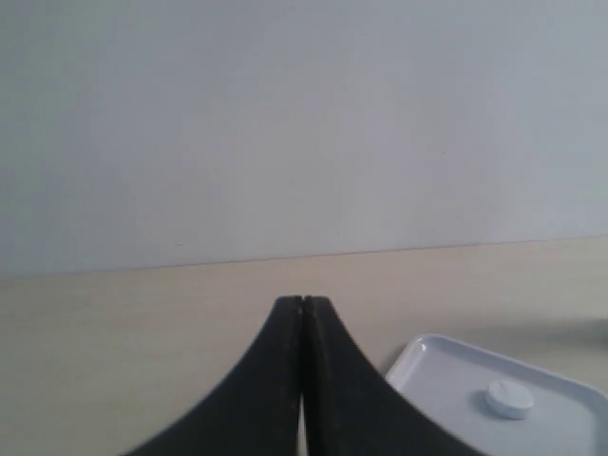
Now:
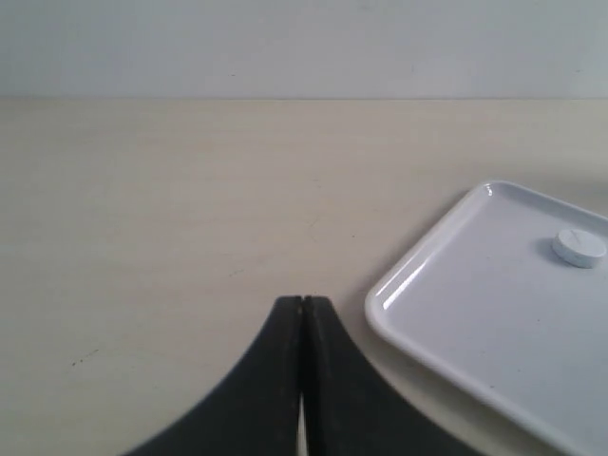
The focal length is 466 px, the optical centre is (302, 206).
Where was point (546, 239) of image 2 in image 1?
[480, 392]
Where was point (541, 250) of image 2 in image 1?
[477, 404]
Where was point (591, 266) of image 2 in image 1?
[522, 417]
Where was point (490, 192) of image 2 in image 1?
[423, 347]
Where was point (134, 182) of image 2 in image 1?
[77, 370]
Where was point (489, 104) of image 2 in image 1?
[415, 255]
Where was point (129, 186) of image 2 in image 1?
[72, 375]
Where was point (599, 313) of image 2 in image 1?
out of view
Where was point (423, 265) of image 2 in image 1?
hidden
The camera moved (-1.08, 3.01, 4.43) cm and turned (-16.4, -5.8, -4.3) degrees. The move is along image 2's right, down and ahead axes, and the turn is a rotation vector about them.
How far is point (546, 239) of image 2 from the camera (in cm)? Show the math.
Match in image 1: (480, 392)
Lens distortion: small
With the camera's turn undone = (480, 392) rotated by (16.4, 5.8, 4.3) degrees = (512, 268)
Parallax in x = 512 - 546 = -34 px
Pixels from centre = 512 - 302 = 210 px
Depth = (focal length · move right - pixels from centre · move ahead) / parallax = (466 · (-1.08) - 210 · 4.43) / (-34) = (-503.28 - 930.3) / (-34) = -1433.58 / (-34) = 42.2 cm
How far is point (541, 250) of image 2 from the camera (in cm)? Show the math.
Match in image 1: (477, 404)
Lens distortion: small
With the camera's turn undone = (477, 404) rotated by (16.4, 5.8, 4.3) degrees = (507, 278)
Parallax in x = 507 - 541 = -34 px
Pixels from centre = 507 - 302 = 205 px
Depth = (focal length · move right - pixels from centre · move ahead) / parallax = (466 · (-1.08) - 205 · 4.43) / (-34) = (-503.28 - 908.15) / (-34) = -1411.43 / (-34) = 41.5 cm
